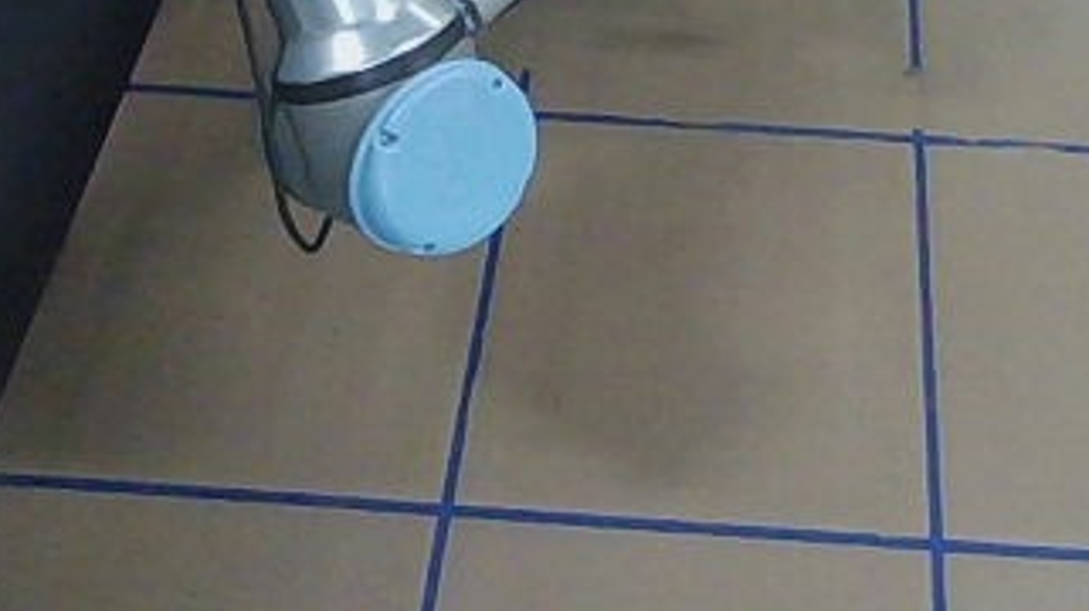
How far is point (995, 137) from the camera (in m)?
1.238
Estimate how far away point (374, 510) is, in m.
1.023
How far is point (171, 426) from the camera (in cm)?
106.5
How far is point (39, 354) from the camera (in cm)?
110.7
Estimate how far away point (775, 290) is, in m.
1.144
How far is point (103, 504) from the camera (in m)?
1.029
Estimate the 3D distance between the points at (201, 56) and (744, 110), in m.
0.564
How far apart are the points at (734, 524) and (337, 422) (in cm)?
34.7
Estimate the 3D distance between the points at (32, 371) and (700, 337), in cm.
58.5
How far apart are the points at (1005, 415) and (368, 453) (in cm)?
54.2
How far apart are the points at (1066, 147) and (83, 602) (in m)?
0.956
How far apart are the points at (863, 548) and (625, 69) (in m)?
0.535
